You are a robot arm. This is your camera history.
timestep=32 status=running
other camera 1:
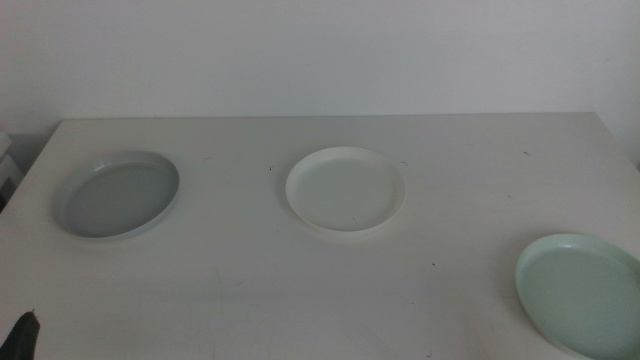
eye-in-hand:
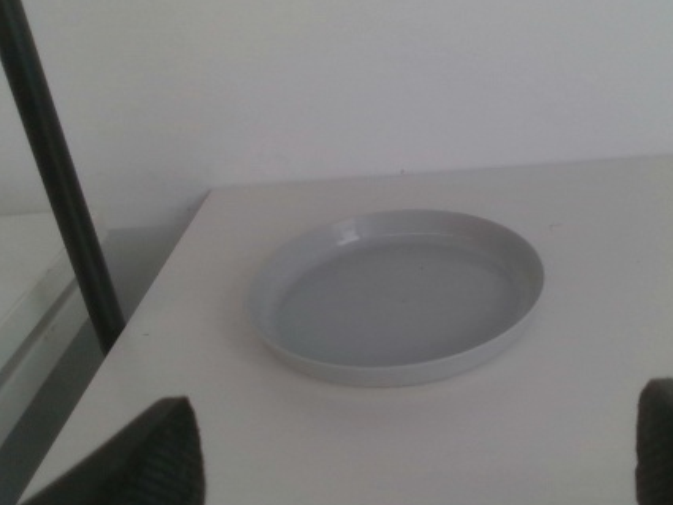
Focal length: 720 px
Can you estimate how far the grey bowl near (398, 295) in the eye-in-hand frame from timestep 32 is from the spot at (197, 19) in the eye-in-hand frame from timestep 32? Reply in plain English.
Roughly 11.8 inches.
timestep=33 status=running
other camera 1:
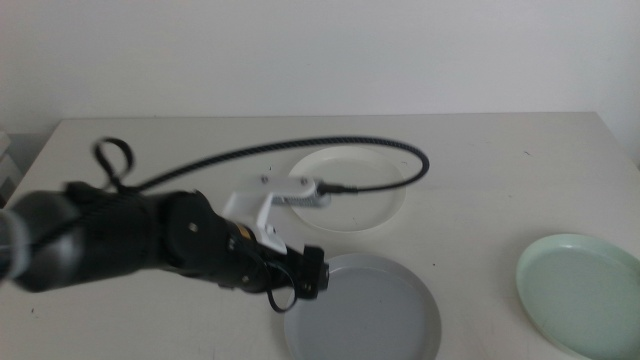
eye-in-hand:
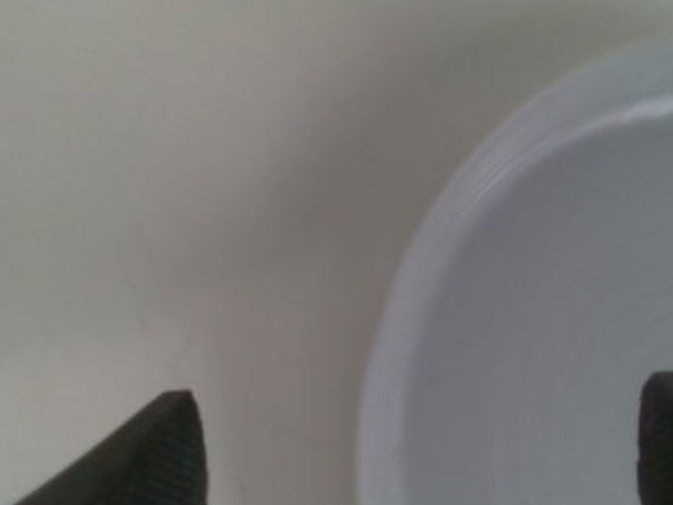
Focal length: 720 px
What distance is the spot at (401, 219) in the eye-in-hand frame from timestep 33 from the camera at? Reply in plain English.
Roughly 6.8 inches.
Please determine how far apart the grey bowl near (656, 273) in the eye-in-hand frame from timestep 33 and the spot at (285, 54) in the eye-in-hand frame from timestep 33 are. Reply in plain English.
Roughly 4.3 inches in a straight line.
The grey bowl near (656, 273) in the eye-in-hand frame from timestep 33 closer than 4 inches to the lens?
No
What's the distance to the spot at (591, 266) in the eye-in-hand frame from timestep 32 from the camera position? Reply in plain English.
Approximately 18.7 inches.
